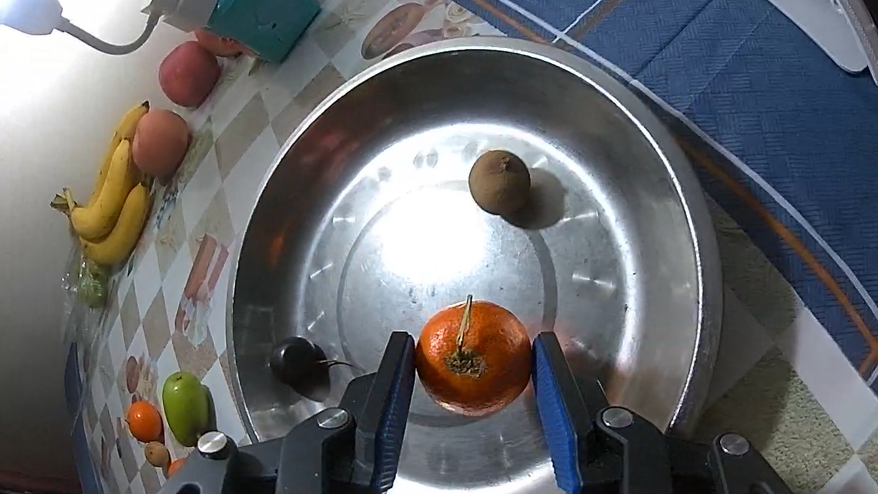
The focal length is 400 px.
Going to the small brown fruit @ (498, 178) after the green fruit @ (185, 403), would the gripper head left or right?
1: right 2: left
1: right
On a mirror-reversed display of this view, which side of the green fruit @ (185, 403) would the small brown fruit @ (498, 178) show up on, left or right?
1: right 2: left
2: left
